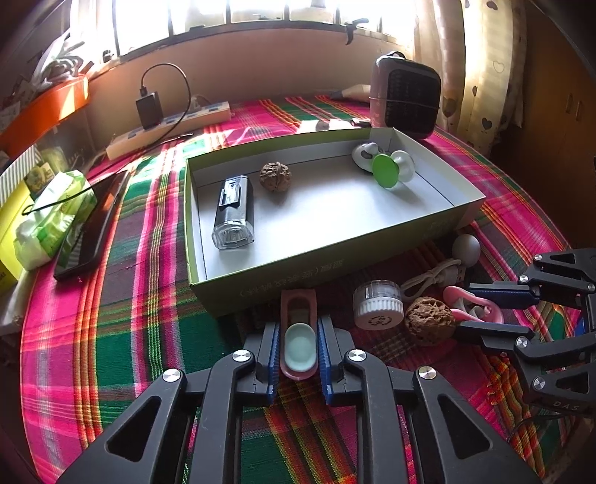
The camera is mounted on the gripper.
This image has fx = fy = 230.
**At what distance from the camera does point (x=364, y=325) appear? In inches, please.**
4.5

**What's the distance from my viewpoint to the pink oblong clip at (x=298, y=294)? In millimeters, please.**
120

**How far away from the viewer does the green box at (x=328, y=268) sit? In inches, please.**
5.0

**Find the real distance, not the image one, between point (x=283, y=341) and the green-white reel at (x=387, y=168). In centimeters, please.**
17.4

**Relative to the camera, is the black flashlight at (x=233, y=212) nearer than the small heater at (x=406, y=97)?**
yes

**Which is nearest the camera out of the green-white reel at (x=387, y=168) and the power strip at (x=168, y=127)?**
green-white reel

